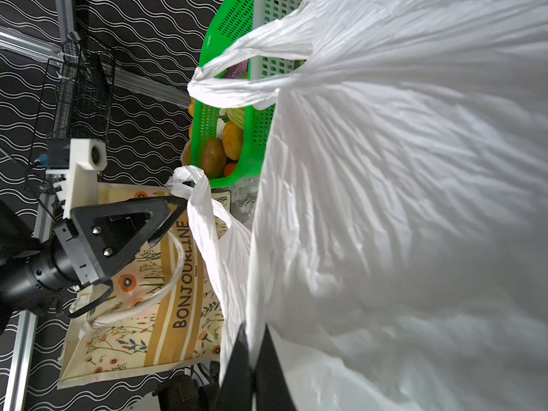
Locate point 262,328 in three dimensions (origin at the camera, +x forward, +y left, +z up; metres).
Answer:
(0.087, 0.005, -0.041)

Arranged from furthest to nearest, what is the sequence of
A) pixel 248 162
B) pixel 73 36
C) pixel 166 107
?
pixel 166 107, pixel 73 36, pixel 248 162

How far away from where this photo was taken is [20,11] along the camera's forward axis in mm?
501

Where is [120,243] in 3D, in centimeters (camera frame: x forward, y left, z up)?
(22.5, 15.1, -3.4)

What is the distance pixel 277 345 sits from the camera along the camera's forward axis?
151 mm

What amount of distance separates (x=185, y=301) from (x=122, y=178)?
1.423ft

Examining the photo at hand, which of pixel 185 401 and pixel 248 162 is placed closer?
pixel 248 162

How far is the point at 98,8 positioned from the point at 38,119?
30.7cm

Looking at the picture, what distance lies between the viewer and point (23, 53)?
1.861 feet

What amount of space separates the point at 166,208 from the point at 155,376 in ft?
2.19

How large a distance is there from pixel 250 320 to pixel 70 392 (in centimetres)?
76.6

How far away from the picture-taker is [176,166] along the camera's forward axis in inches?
31.01

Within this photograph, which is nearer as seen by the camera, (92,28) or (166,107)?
(92,28)

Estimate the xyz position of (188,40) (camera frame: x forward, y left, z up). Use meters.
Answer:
(0.620, 0.233, 0.417)

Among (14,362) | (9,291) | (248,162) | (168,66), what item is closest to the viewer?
(9,291)

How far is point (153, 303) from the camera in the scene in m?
0.38

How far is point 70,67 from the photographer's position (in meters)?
0.60

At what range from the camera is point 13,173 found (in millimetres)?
531

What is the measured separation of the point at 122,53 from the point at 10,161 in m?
0.39

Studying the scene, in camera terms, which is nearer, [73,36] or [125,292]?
[125,292]

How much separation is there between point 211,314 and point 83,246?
373mm

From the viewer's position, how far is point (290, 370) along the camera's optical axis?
155mm

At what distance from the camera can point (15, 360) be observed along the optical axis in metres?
0.49
